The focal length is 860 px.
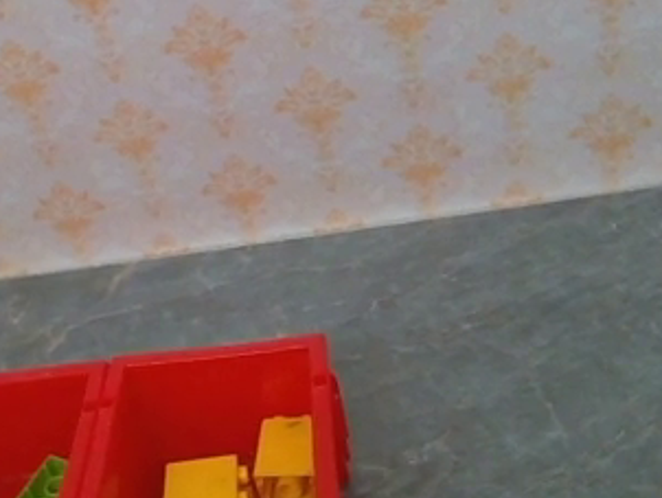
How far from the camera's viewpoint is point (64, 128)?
0.638m

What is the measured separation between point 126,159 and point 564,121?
335mm

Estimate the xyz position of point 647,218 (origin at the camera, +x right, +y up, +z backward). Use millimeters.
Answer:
(221, 24, -630)

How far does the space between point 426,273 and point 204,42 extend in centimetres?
22.7

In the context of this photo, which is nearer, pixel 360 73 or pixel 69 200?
pixel 360 73

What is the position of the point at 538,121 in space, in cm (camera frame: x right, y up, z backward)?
(15.4, 9.7, -65.5)

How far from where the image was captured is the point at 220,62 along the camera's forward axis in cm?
61.4

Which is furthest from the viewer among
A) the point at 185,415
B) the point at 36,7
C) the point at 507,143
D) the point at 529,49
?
the point at 507,143

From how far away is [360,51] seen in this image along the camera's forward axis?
614 millimetres

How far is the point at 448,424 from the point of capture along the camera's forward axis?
51.2 centimetres

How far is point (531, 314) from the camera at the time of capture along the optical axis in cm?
57.2

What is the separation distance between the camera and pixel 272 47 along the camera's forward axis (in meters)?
0.609

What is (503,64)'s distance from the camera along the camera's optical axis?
62.7cm

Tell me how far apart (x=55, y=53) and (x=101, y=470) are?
1.063ft

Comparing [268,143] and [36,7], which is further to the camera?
[268,143]

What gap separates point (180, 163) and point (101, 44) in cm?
11.3

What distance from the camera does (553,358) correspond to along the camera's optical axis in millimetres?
539

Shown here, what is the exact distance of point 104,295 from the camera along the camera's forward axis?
651mm

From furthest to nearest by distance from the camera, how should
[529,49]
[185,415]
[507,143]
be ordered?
[507,143] > [529,49] > [185,415]

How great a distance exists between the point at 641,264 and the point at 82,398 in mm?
369

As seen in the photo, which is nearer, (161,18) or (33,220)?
(161,18)

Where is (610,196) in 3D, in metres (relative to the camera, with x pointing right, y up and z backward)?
(0.205, 0.041, -0.656)

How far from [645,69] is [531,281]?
0.182 m
